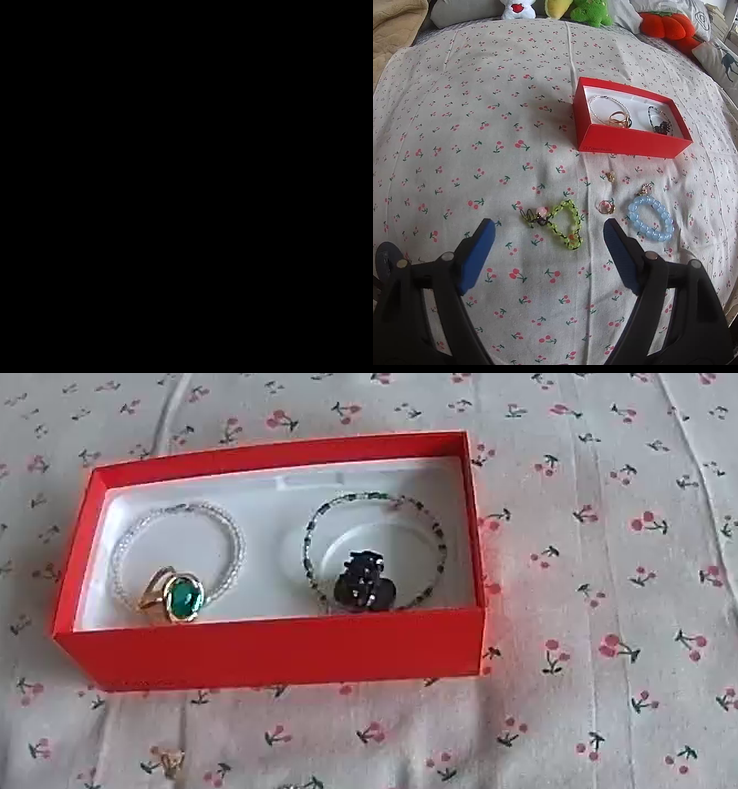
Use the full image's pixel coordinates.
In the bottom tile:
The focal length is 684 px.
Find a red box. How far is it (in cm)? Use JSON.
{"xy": [277, 652], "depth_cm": 27.1}
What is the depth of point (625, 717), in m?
0.275
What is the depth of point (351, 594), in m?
0.268
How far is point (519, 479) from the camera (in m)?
0.337
